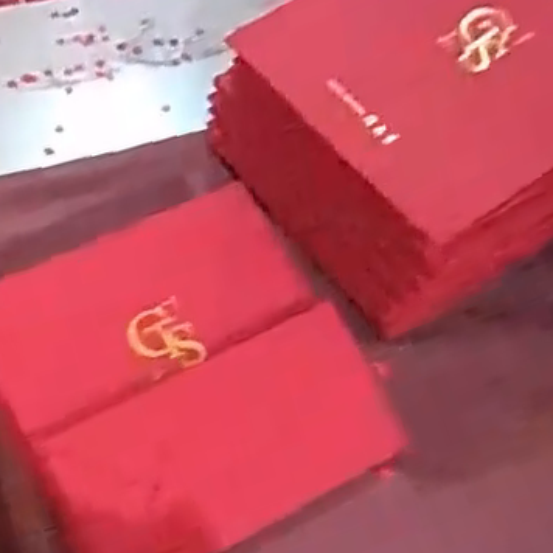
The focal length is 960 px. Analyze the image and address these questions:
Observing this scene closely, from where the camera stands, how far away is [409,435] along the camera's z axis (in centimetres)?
41.1

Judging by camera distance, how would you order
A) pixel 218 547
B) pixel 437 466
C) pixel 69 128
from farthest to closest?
pixel 69 128 > pixel 437 466 > pixel 218 547

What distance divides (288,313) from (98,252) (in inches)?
3.37

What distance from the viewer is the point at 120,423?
36.9cm

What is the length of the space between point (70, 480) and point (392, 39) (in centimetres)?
23.9

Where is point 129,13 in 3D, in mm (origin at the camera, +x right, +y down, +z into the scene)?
(-84, -148, 555)

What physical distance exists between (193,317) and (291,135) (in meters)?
0.095

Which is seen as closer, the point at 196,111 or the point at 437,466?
the point at 437,466

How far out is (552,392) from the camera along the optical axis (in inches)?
17.24

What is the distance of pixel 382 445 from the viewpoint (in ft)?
1.323

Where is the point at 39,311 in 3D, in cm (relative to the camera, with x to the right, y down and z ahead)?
(-9.9, 1.4, 39.3)

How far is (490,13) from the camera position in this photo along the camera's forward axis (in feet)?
1.473

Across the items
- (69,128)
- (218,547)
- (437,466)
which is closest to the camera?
(218,547)

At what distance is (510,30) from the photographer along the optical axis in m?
0.444

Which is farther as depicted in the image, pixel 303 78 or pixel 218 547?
pixel 303 78

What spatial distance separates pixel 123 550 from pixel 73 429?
5.1 centimetres

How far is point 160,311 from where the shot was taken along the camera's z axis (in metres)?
0.403

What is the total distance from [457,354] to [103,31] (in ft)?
0.885

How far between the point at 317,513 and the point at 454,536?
5.7 cm

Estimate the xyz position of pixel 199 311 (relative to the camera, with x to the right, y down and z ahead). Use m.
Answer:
(-0.033, 0.015, 0.407)

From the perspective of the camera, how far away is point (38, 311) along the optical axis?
392 millimetres

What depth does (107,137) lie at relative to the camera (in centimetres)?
50.1

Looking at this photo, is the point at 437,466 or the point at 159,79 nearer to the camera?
the point at 437,466
